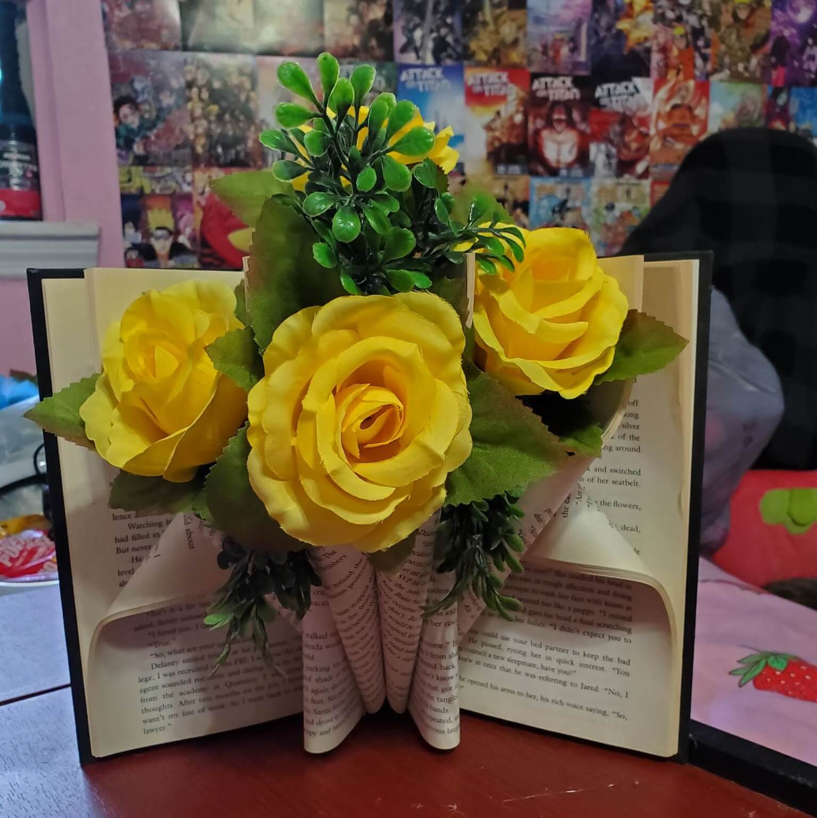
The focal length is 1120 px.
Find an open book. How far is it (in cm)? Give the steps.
Position in the image: (368, 616)
Edge pixels: (64, 582), (692, 576)
Size in the image = √((692 − 64)² + (582 − 576)²) = 628 px
True size ≈ 31.5 cm
Distance = focal length × true size ÷ size in the image = 1120 × 31.5 ÷ 628 = 56.2 cm
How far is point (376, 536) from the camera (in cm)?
45.7
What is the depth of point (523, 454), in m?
0.482
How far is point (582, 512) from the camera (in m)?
0.564
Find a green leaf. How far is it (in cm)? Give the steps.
Position in the image: (284, 270)
Edge pixels: (266, 348), (287, 207)
Size in the image = √((287 − 266)² + (348 − 207)²) = 143 px
True size ≈ 6.0 cm
Distance = focal length × true size ÷ size in the image = 1120 × 6.0 ÷ 143 = 47.0 cm
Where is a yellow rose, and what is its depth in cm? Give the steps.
Position in the image: (360, 420)
Edge pixels: (313, 542), (411, 292)
Size in the image = √((411 − 313)² + (542 − 292)²) = 269 px
True size ≈ 10.8 cm
Distance = focal length × true size ÷ size in the image = 1120 × 10.8 ÷ 269 = 45.0 cm
